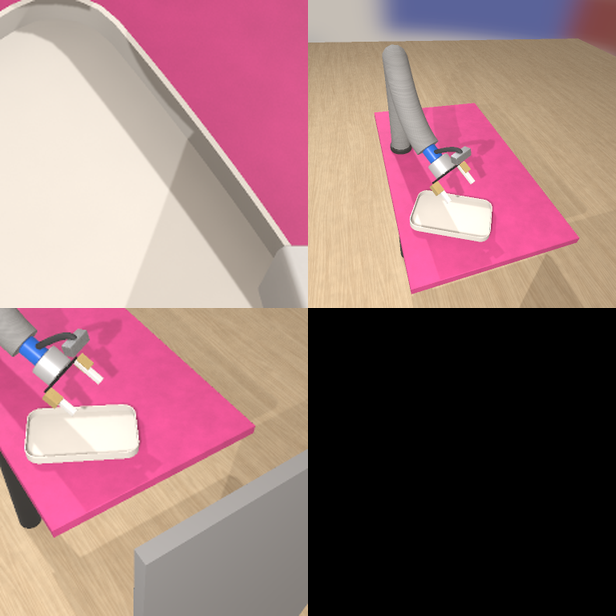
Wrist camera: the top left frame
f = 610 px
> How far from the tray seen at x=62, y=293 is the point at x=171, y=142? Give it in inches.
About 3.0 in
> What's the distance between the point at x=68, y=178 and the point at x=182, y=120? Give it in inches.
About 2.0 in
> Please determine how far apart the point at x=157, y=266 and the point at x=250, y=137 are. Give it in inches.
About 2.7 in
